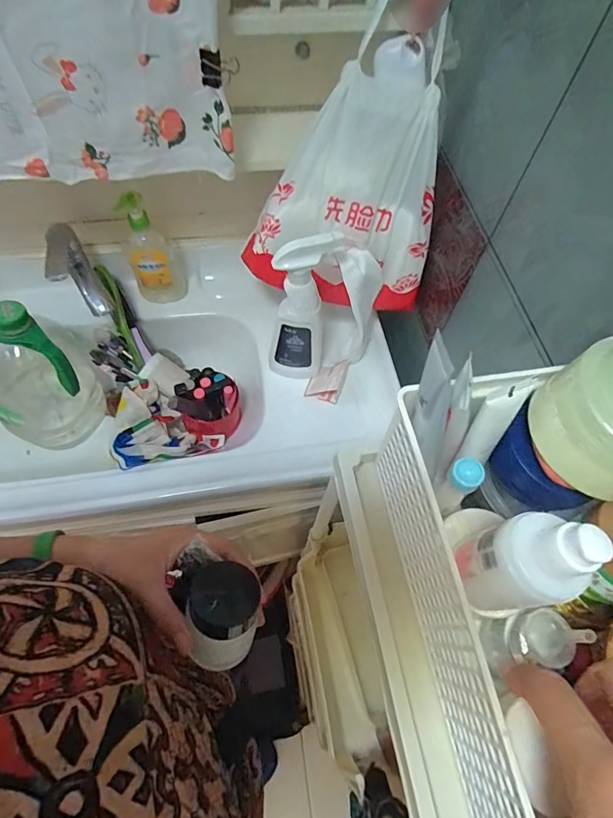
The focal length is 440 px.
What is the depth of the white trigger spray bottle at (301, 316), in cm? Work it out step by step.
Edge pixels: (313, 236), (287, 377)
True size ≈ 21.4 cm
Size in pixels = sqrt((313 - 287)^2 + (377 - 236)^2) = 143 px
Depth = focal length * true size / size in pixels = 440 * 21.4 / 143 = 65.8 cm
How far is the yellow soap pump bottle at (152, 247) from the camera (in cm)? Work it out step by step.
Edge pixels: (127, 192), (170, 302)
True size ≈ 20.3 cm
Size in pixels = sqrt((170 - 127)^2 + (302 - 192)^2) = 118 px
Depth = focal length * true size / size in pixels = 440 * 20.3 / 118 = 75.7 cm
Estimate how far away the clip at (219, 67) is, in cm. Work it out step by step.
Edge pixels: (200, 67), (240, 67)
True size ≈ 4.3 cm
Size in pixels = 240 - 200 = 40 px
Depth = focal length * true size / size in pixels = 440 * 4.3 / 40 = 47.3 cm
